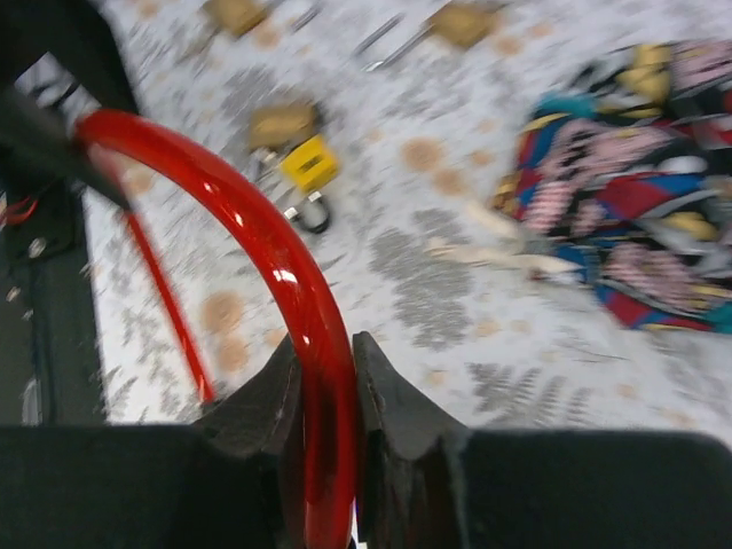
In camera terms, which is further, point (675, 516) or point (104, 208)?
point (104, 208)

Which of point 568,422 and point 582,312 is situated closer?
point 568,422

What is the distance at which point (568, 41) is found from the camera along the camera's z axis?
520 millimetres

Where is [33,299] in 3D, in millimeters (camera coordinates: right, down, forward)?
(-316, 24, 448)

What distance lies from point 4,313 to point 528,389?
0.473 metres

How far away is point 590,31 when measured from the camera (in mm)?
523

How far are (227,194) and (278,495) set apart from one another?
80 millimetres

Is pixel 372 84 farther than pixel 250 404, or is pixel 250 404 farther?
pixel 372 84

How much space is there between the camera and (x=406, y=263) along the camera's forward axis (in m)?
0.437

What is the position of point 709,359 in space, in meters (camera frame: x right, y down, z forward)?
(0.259, 0.064, 0.387)

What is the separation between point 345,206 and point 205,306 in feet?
0.515

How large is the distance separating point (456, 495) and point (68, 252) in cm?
52.7

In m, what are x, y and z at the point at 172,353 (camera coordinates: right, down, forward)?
(-0.169, 0.069, 0.420)

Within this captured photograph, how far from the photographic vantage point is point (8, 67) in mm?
199

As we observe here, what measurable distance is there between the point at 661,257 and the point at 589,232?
56 millimetres

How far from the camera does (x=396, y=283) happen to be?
1.410 feet

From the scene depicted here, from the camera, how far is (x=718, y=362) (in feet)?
1.264

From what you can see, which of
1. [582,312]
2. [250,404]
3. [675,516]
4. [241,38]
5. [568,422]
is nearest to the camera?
[675,516]

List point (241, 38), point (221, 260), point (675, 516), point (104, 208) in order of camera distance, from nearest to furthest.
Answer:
point (675, 516)
point (221, 260)
point (104, 208)
point (241, 38)

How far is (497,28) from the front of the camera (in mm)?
536

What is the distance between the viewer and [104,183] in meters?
0.194

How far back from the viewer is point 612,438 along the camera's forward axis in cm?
3.5

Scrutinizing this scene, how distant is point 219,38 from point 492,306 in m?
0.435
